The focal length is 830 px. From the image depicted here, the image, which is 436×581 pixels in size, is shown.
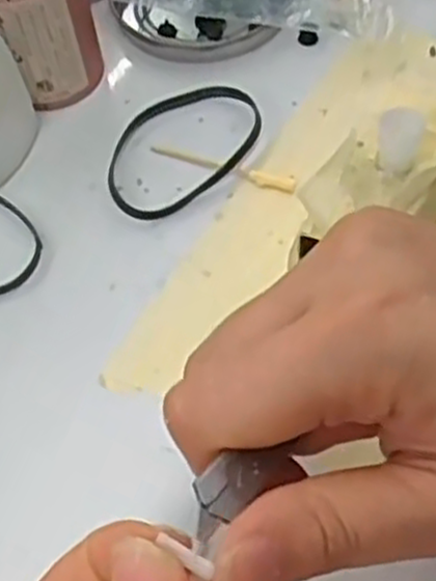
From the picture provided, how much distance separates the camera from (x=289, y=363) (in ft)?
0.54

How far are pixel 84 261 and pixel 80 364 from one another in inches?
1.65

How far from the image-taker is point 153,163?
1.069 feet

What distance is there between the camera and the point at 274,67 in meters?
0.35

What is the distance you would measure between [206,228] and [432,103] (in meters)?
0.09

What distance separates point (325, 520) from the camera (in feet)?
0.53

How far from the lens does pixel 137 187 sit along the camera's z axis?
32.0 cm

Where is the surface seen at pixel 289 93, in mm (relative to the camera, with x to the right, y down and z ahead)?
(29, -78, 341)

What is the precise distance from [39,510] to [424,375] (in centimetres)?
14.0

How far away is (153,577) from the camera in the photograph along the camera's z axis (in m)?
0.15

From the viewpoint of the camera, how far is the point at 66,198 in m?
0.32

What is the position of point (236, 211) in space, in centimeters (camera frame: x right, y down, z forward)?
(0.7, -2.9, 30.9)

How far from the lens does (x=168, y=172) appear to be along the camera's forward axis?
32.1 centimetres

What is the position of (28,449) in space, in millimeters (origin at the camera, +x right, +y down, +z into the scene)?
(-60, 51, 262)

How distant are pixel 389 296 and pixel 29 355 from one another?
0.495ft

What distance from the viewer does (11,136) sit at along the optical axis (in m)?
0.32
